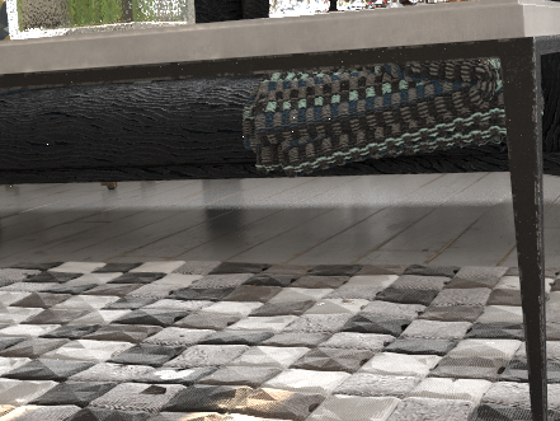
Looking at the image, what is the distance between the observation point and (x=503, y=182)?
3.68 m

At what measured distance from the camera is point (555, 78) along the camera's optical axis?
241cm

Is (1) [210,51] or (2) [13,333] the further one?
(2) [13,333]

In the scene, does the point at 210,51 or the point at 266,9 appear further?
the point at 266,9

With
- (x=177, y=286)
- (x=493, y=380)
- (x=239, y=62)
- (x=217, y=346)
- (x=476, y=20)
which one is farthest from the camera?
(x=177, y=286)

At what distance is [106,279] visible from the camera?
239 cm

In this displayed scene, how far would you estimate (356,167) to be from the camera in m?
2.55

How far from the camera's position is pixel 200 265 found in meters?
2.45

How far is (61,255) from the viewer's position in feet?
9.32

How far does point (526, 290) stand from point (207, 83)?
5.87 ft

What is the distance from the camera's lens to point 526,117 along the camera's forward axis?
1.15 meters

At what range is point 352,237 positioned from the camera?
2812mm

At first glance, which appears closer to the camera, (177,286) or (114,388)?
(114,388)

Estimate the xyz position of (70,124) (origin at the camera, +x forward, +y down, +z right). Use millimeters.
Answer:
(2800, -217, -526)

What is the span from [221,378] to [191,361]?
139 millimetres

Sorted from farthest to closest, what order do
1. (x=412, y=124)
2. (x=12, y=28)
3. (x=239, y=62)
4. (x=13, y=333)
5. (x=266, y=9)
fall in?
(x=266, y=9) → (x=412, y=124) → (x=13, y=333) → (x=12, y=28) → (x=239, y=62)

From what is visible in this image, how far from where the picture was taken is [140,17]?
1.61m

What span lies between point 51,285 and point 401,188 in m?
1.60

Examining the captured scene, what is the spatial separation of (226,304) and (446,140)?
0.64 metres

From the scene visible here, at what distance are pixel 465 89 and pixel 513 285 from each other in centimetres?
50

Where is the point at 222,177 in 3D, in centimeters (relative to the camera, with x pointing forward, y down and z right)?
(274, -8, -14)

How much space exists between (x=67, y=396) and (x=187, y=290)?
2.29 ft

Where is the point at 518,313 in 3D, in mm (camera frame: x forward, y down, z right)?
(1871, 167, 391)
